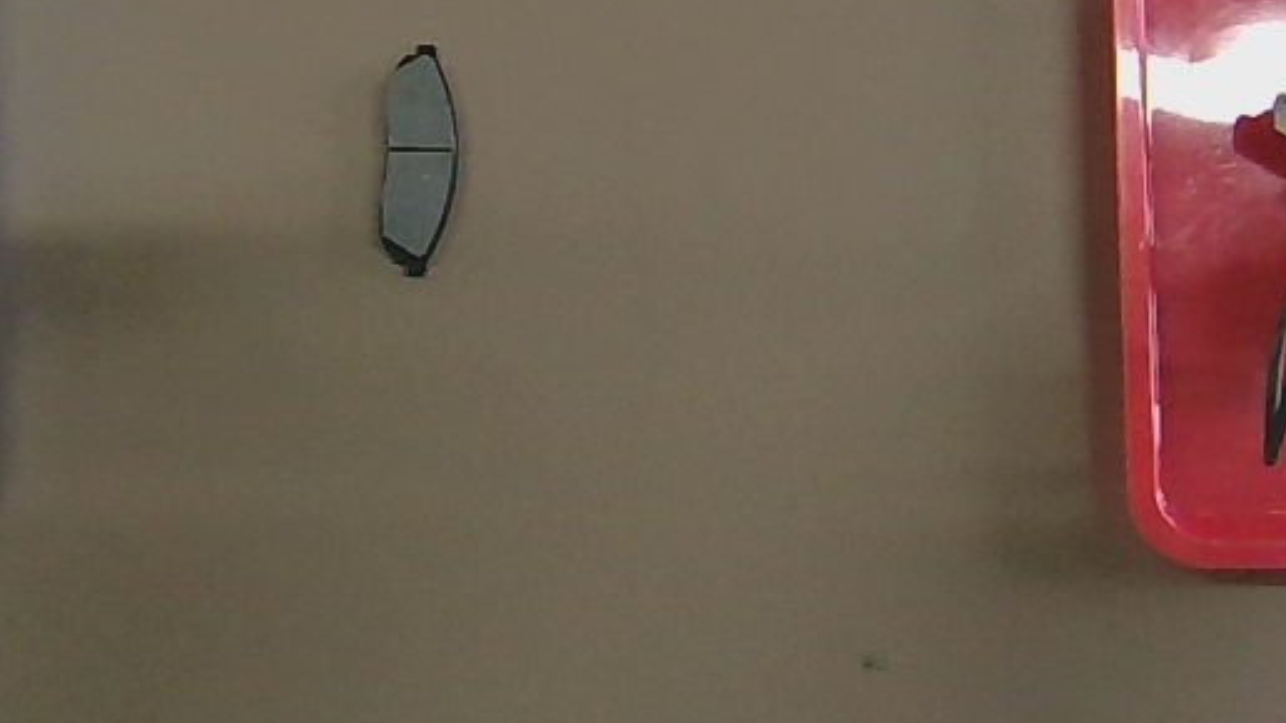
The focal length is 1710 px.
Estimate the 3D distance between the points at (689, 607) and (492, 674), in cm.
10.2
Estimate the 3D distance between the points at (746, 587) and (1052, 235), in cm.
23.3
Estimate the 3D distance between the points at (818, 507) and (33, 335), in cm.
40.0
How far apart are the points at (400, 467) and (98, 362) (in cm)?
16.0
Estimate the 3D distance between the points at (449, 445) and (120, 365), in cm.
16.9
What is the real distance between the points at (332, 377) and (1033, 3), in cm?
40.4
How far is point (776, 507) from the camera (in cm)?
84.0
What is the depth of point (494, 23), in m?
0.875
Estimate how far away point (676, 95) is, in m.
0.870
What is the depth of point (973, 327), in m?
0.852
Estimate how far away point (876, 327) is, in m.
0.851
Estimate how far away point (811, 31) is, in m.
0.876
